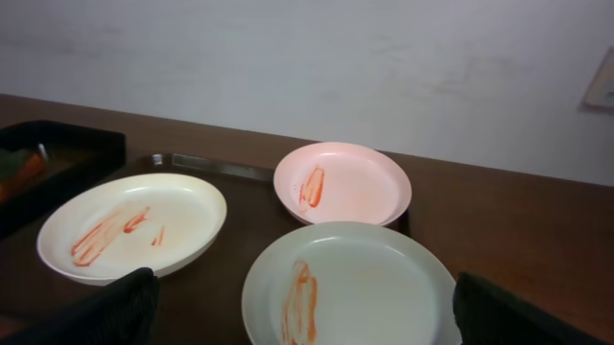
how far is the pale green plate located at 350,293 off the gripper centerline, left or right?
right by 0.044 metres
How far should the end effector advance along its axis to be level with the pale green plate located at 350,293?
0.153 metres
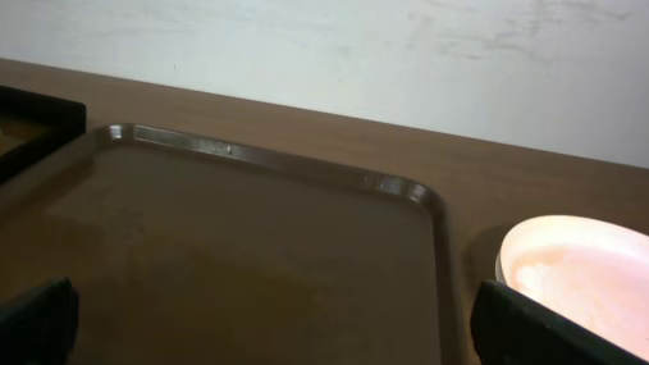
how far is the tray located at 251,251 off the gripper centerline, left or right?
left by 0.020 metres
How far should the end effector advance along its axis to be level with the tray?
0.214 metres
